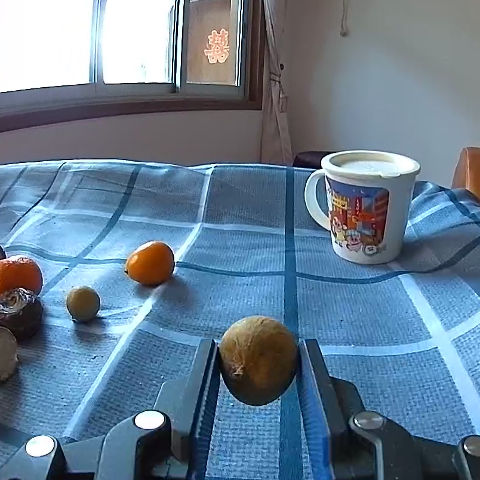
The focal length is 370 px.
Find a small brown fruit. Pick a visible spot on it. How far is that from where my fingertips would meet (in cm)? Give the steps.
Where the fingertips would meet: pixel (257, 355), depth ≈ 12.9 cm
Small brown fruit: pixel (260, 360), depth ≈ 10.5 cm
Forward = object depth - fingertip depth = 10.5 - 12.9 = -2.4 cm
Right of the fingertips ≈ 0.1 cm
Down from the fingertips ≈ -0.5 cm
Distance = √(forward² + right² + down²) = √((-2.4)² + 0.1² + (-0.5)²) = 2.5 cm
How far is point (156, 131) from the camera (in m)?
1.72
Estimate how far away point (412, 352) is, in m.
0.22
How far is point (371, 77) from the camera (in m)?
2.16
